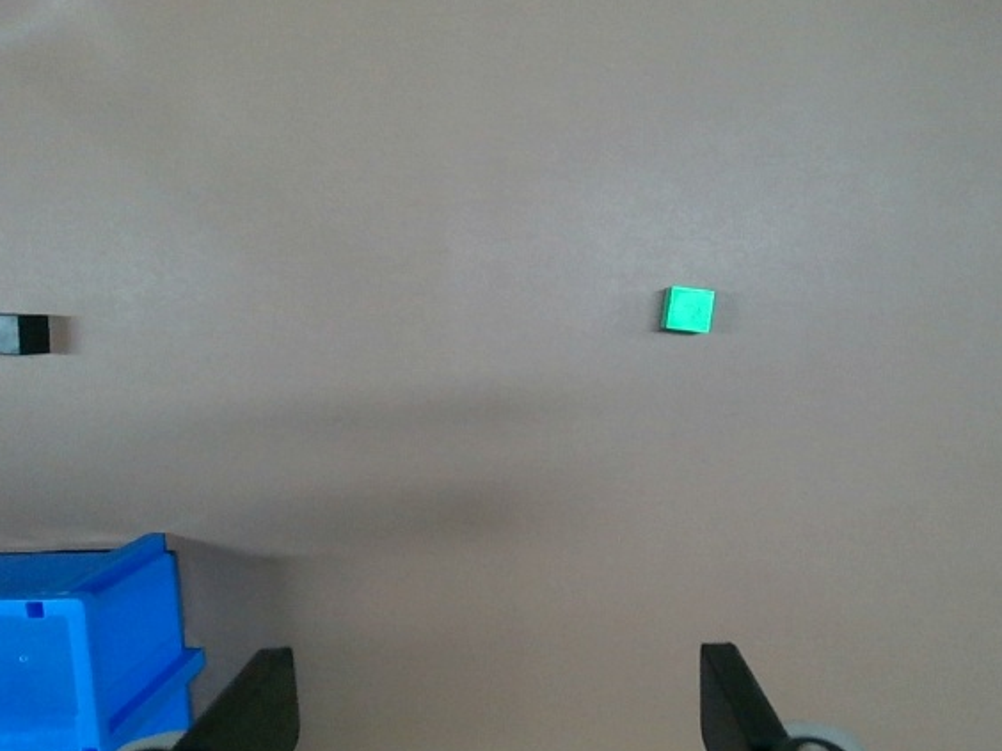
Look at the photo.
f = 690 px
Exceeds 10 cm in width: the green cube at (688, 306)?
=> no
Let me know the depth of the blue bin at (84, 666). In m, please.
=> 0.505 m
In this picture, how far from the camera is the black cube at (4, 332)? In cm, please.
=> 58.8 cm
